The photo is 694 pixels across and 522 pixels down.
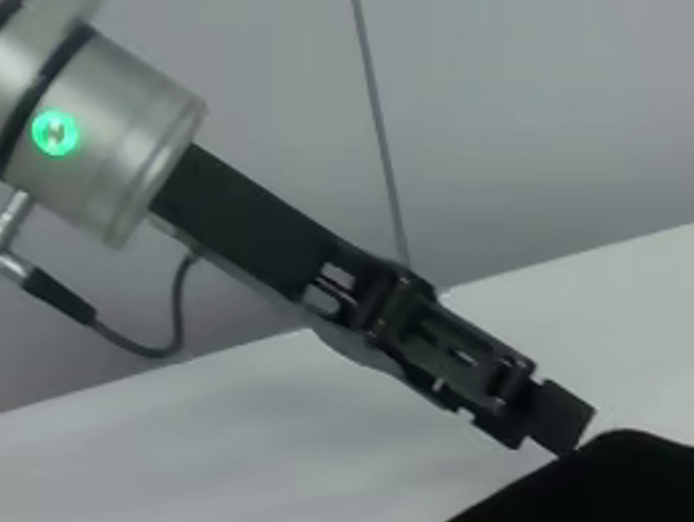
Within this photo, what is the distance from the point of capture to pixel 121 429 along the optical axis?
26.57 inches

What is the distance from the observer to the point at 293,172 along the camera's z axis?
798 mm

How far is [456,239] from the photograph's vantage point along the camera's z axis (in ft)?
2.709

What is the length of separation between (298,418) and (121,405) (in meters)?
0.089

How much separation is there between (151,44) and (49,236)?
10.7cm

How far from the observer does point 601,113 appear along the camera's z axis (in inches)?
32.06

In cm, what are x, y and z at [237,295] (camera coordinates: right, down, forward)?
(-5.5, 1.7, 80.6)

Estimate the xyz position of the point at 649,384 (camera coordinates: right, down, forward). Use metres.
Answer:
(0.115, 0.046, 0.625)

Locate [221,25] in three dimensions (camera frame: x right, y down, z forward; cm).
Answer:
(-6.0, -11.2, 76.4)

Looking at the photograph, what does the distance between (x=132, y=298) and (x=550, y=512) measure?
318mm

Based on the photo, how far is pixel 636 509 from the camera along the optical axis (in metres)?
0.536

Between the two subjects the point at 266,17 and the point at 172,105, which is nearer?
the point at 172,105

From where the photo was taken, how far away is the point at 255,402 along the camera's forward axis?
2.217 ft

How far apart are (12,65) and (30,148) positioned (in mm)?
25

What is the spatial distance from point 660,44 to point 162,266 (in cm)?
27.0

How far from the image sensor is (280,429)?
0.648 meters

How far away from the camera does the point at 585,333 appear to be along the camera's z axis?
0.676 meters

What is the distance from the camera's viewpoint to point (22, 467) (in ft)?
2.165

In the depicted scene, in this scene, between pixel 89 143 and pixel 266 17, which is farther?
pixel 266 17

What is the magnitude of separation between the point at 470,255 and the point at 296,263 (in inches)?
13.19
